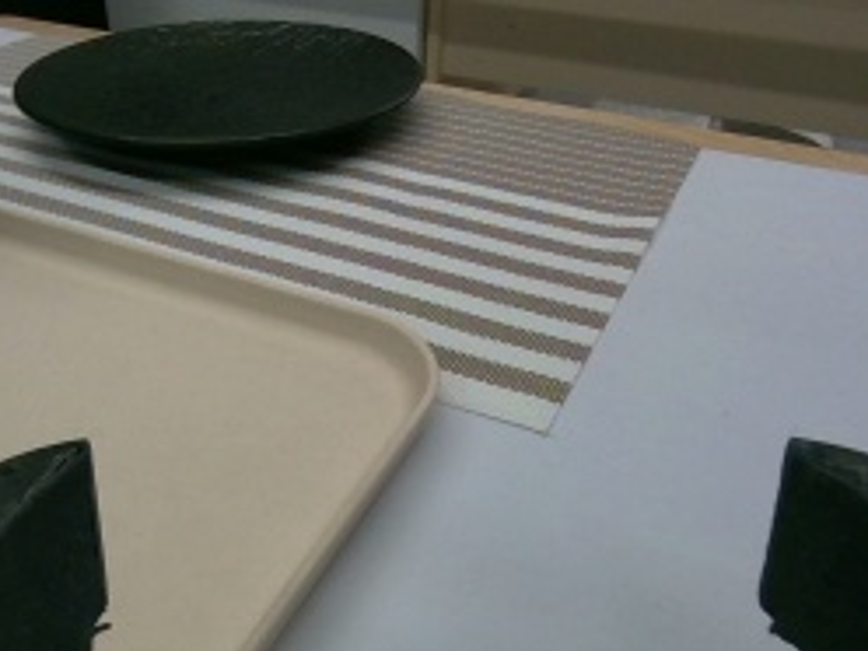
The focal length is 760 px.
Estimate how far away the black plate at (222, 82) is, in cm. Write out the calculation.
Real size ≈ 20.2 cm
Edge pixels: (15, 85), (418, 85)
Apparent size = 418 - 15 = 403 px
Distance = focal length × real size / apparent size = 760 × 20.2 / 403 = 38.1 cm
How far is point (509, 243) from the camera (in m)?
0.301
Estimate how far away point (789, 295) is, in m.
0.275
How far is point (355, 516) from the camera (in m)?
0.178
